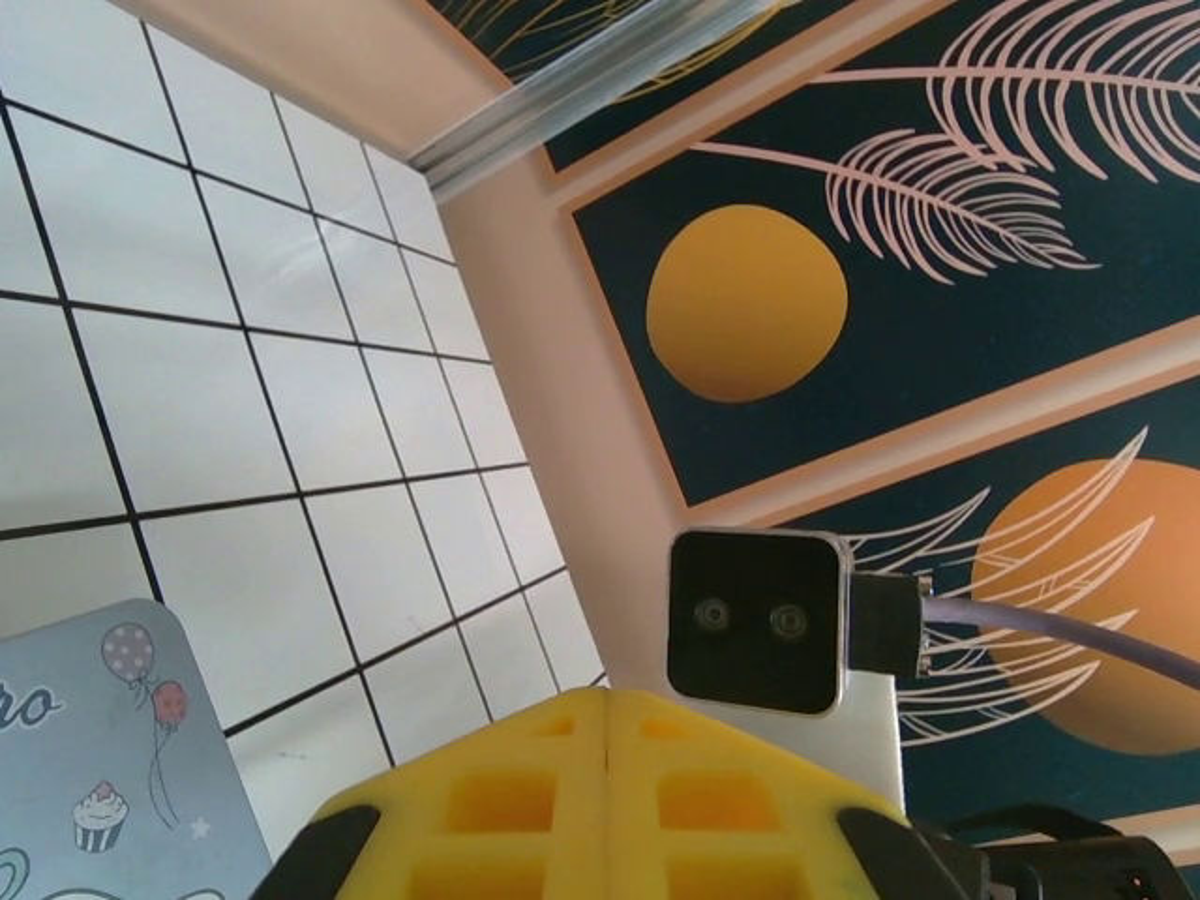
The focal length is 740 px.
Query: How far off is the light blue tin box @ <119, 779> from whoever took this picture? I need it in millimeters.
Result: 200 mm
